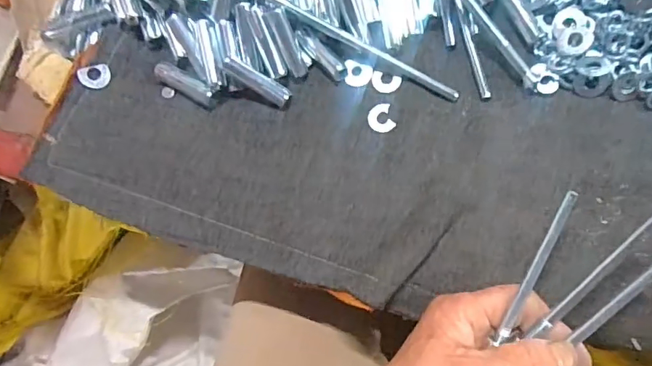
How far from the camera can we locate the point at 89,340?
2.249 ft

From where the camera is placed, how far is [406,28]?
0.970ft

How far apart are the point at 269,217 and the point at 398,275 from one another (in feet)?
0.281

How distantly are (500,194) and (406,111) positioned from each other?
2.97 inches

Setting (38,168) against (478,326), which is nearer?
(478,326)

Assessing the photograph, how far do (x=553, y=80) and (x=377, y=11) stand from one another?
0.378ft

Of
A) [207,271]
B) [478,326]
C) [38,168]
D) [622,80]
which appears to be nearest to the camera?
[478,326]

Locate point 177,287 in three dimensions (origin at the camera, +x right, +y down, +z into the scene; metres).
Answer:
(-0.188, 0.134, 0.628)

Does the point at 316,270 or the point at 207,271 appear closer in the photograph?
the point at 316,270

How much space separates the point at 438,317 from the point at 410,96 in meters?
0.134

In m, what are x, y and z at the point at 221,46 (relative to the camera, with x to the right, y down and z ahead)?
(-0.064, -0.085, 0.306)

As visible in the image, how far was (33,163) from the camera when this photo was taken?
0.308 m

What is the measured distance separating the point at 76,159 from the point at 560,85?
30.2cm

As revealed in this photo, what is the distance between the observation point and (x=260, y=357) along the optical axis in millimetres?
392

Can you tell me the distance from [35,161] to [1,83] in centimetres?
8.6

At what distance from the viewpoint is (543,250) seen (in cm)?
23.4

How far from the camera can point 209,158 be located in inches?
12.23

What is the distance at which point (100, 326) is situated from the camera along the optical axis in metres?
0.689

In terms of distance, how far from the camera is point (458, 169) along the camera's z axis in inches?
10.82

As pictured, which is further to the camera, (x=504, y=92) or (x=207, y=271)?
(x=207, y=271)

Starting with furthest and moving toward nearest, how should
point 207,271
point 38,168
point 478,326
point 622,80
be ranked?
1. point 207,271
2. point 38,168
3. point 622,80
4. point 478,326

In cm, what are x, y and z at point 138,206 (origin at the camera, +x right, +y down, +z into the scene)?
(-11.6, 1.5, 30.7)

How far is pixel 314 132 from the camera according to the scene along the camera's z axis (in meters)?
0.302
